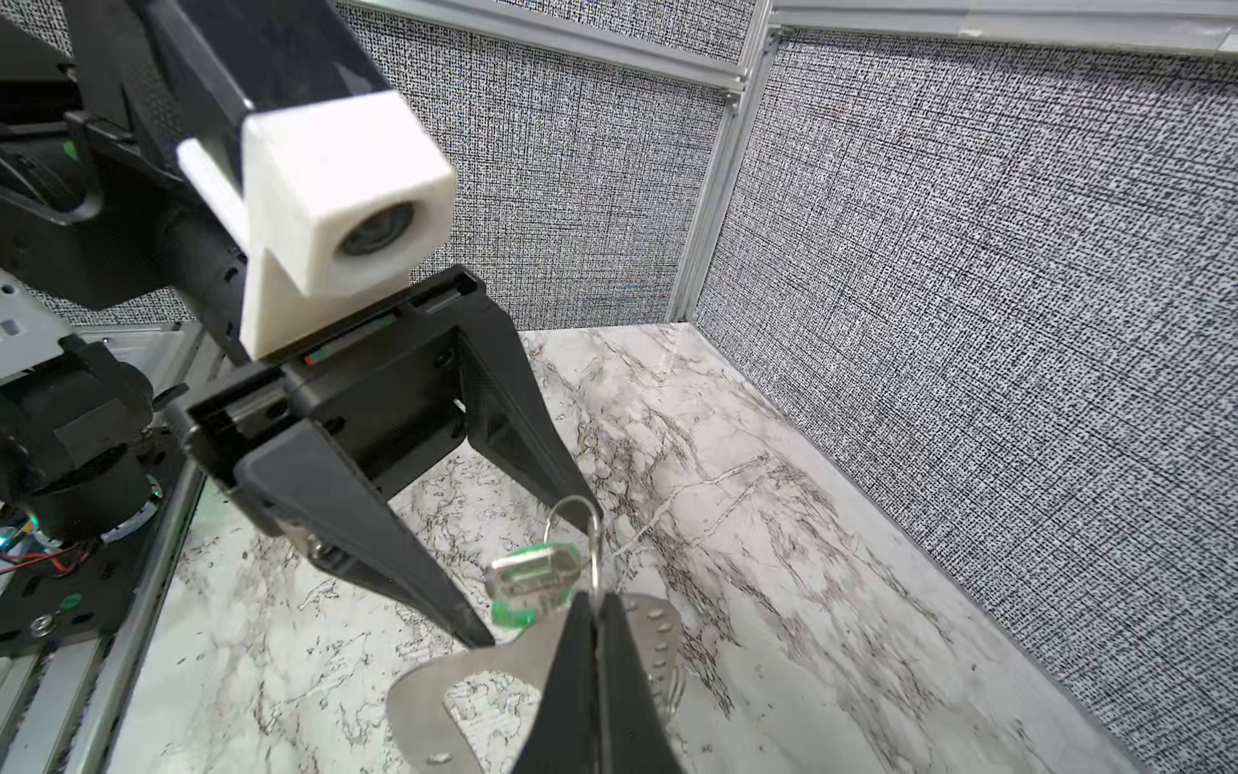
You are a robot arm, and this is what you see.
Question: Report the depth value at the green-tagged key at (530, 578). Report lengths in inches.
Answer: ~4.7 inches

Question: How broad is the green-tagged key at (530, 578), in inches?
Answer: ~0.7 inches

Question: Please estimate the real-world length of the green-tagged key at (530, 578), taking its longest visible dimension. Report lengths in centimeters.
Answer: ~2.7 centimeters

